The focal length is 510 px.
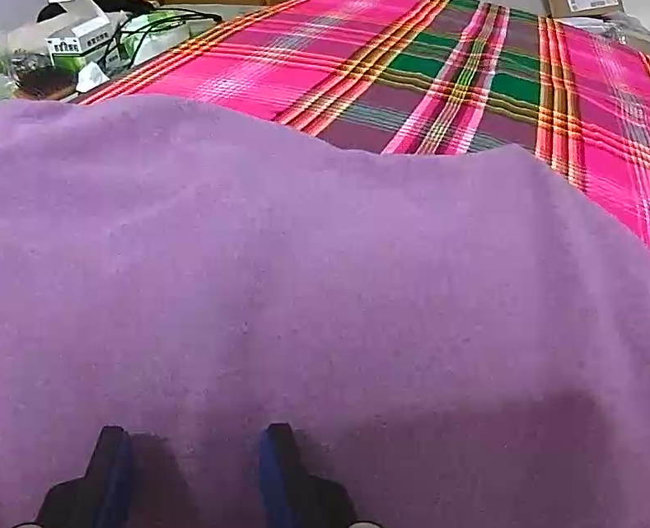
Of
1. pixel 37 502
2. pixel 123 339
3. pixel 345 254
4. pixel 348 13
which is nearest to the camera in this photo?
pixel 37 502

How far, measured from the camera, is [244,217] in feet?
0.589

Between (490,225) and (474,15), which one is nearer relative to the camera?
(490,225)

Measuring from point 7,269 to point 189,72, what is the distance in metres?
0.229

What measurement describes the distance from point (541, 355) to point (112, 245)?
149 millimetres

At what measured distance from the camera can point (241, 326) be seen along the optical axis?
0.146 metres

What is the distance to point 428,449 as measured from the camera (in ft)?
0.412

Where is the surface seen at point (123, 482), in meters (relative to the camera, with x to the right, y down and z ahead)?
(-0.040, 0.046, 0.092)

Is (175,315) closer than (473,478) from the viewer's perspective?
No

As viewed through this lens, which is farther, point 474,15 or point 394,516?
point 474,15

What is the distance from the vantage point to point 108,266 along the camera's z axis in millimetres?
162

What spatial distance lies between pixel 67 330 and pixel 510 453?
0.446 feet

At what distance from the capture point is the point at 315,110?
0.941 feet

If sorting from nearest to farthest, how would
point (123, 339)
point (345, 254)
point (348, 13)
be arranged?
point (123, 339), point (345, 254), point (348, 13)

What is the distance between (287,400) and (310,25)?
0.389 meters

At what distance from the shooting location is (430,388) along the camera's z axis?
137 mm

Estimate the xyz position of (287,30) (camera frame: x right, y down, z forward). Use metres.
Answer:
(-0.023, -0.207, 0.415)

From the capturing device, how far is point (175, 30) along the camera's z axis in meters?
0.700

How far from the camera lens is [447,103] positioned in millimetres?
304

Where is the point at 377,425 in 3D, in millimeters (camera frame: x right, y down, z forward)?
(15, 42, 129)

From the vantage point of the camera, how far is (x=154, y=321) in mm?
146

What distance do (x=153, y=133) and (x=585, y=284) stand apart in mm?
187

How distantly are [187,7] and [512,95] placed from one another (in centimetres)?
92.8
